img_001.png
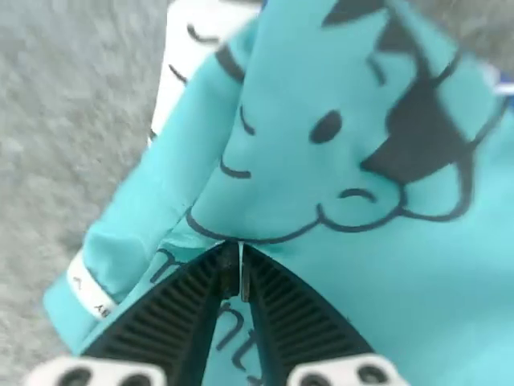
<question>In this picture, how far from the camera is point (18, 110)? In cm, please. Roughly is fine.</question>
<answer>14 cm</answer>
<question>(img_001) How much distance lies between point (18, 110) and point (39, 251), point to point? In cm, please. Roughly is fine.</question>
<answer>6 cm</answer>
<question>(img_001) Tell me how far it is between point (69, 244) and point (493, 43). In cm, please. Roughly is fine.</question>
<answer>19 cm</answer>
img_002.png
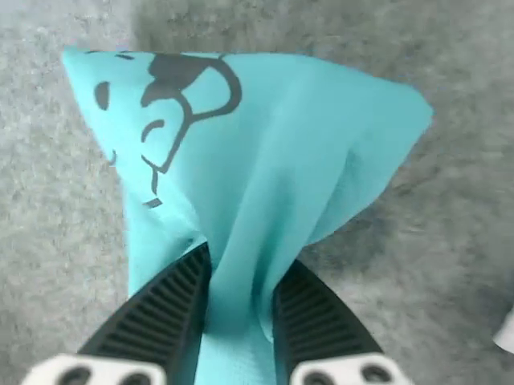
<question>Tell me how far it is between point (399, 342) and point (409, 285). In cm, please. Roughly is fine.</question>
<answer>4 cm</answer>
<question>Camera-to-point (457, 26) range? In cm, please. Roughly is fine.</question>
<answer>17 cm</answer>
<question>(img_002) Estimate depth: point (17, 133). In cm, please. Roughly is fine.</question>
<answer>21 cm</answer>
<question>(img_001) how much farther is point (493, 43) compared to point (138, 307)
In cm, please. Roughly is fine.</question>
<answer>4 cm</answer>
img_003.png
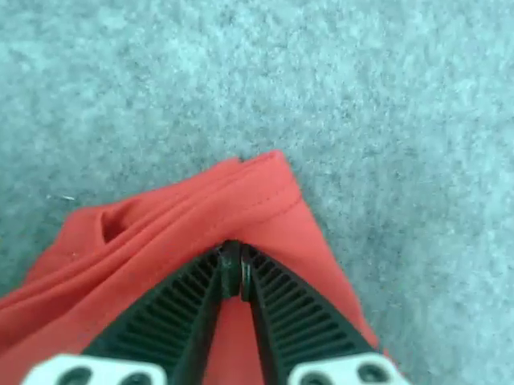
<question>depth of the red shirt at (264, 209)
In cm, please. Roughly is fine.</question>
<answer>13 cm</answer>
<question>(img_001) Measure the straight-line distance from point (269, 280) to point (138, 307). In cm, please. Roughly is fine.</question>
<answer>4 cm</answer>
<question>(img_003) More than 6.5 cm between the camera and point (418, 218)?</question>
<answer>Yes</answer>
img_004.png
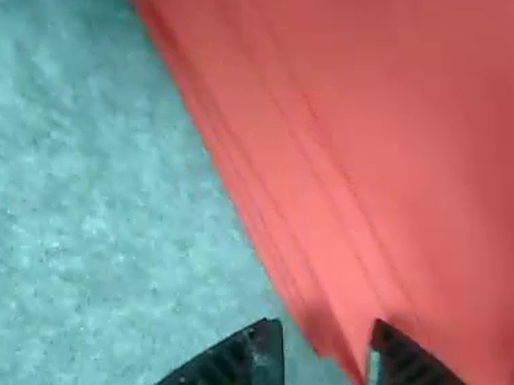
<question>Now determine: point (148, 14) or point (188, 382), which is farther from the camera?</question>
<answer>Point (148, 14)</answer>
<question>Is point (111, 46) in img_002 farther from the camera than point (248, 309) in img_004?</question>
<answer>Yes</answer>
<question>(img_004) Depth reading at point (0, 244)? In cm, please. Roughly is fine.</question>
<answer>15 cm</answer>
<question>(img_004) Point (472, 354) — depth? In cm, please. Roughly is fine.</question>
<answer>15 cm</answer>
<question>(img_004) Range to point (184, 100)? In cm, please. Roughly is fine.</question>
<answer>14 cm</answer>
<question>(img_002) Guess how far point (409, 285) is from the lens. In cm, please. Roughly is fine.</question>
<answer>20 cm</answer>
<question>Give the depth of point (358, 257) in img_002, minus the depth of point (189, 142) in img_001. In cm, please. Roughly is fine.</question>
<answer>8 cm</answer>
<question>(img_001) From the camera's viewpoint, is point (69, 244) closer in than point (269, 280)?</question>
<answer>No</answer>
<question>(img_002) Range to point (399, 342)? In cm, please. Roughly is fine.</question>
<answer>21 cm</answer>
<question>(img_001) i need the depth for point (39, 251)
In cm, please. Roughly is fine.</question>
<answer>16 cm</answer>
